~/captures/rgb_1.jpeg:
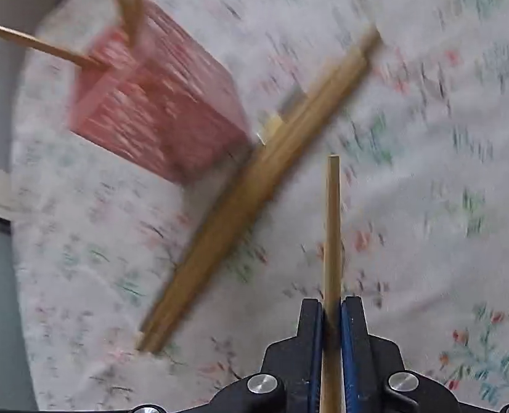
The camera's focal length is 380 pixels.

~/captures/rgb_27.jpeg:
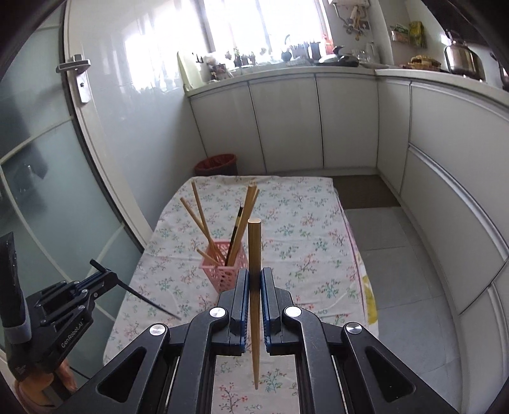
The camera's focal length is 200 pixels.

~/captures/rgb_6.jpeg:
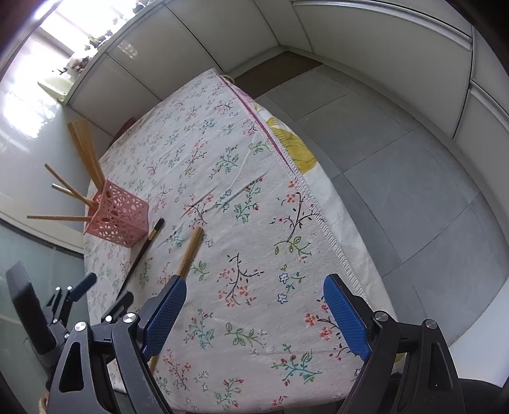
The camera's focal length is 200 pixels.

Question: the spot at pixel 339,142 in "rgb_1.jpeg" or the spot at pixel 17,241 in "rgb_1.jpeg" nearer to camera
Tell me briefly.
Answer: The spot at pixel 339,142 in "rgb_1.jpeg", by the look of it.

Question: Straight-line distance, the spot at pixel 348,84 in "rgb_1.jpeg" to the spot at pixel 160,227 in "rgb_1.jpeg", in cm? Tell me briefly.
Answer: About 15 centimetres.

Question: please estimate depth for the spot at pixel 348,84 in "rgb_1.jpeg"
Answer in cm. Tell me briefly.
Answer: 20 centimetres from the camera.

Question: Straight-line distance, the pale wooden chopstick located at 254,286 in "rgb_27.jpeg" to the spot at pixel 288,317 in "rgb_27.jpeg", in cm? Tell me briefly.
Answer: Approximately 4 centimetres.

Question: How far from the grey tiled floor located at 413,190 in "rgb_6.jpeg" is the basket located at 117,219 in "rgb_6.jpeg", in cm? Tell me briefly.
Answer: ~65 centimetres

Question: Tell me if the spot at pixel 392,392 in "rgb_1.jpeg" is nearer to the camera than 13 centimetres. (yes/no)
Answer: Yes

